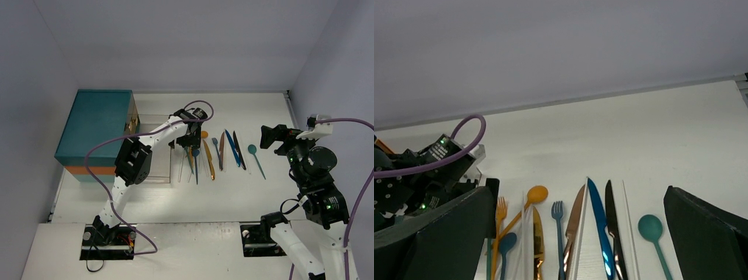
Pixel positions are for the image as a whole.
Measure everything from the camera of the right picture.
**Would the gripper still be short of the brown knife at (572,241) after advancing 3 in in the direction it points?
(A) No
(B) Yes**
B

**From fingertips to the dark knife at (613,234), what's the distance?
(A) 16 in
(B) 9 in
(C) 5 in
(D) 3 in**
A

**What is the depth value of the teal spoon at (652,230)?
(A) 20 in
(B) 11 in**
A

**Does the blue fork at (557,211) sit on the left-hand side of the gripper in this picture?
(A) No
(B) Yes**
B

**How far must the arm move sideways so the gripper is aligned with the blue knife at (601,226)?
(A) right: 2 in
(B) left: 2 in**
A

